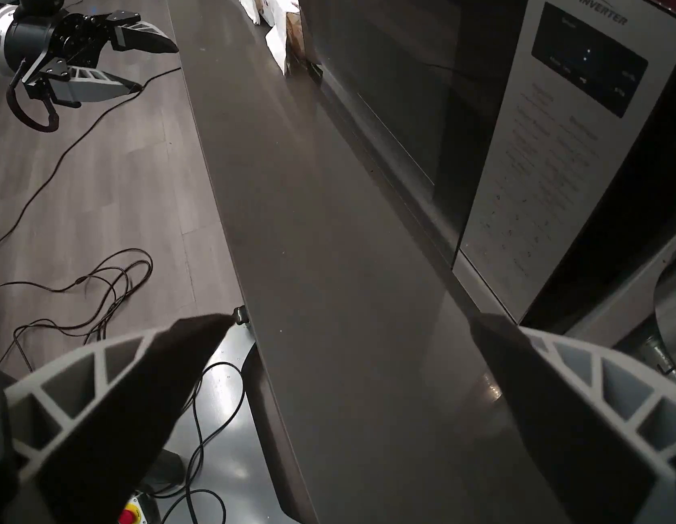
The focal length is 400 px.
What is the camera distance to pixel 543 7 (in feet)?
0.543

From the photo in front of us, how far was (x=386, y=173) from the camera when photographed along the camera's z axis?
19.25 inches

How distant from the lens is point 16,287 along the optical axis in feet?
4.843

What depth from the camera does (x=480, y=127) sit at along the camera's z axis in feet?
0.836

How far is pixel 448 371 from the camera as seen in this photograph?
0.353 m

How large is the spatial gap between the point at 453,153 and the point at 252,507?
1.013 m

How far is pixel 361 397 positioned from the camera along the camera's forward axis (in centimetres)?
34.7

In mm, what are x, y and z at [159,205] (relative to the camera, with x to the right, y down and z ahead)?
(-774, -237, 1659)

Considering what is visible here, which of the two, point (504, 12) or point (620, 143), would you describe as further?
point (504, 12)

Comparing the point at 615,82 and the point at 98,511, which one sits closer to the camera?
the point at 98,511

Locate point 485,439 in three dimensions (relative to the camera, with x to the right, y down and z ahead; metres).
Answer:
(0.121, 0.148, 0.321)

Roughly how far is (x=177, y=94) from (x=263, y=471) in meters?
2.023

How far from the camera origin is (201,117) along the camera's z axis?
1.929 ft

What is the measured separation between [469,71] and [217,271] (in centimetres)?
132.7

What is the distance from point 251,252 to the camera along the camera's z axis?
0.440 meters

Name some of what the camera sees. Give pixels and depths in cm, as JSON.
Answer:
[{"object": "grey control strip", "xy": [577, 138], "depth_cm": 18.3}]

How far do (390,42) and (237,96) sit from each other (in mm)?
363

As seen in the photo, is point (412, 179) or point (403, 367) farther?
point (412, 179)
